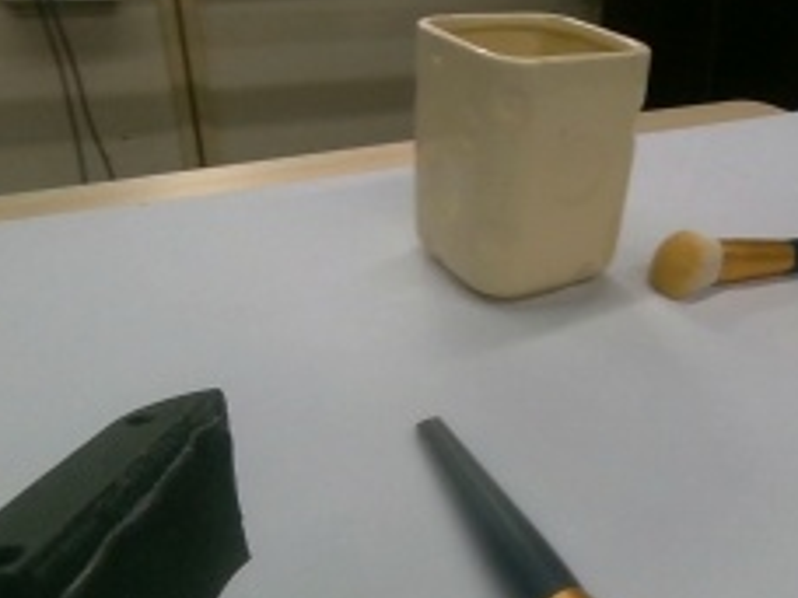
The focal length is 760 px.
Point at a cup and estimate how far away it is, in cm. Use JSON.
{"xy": [530, 78], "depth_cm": 28.9}
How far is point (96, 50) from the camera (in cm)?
127.2
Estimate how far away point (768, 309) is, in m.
0.367
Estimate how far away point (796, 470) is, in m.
0.270
